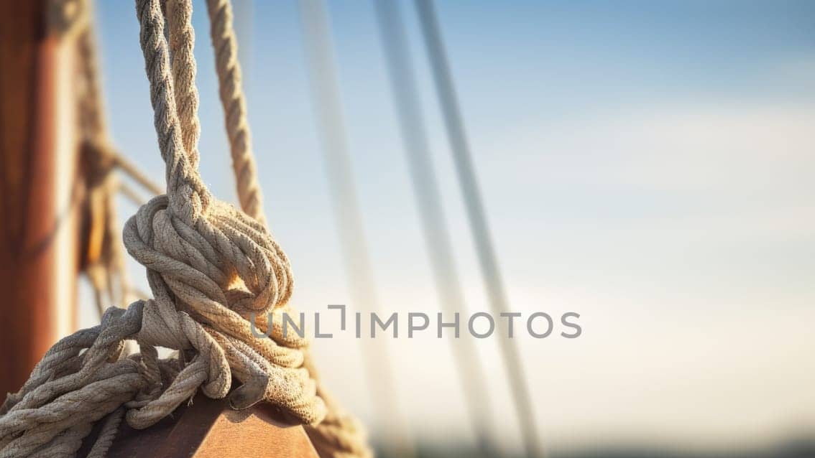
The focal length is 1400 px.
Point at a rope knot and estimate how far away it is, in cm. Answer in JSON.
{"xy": [217, 306], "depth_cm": 89.4}
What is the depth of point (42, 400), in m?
0.896
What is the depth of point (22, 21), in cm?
127.2
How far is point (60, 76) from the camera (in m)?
1.287
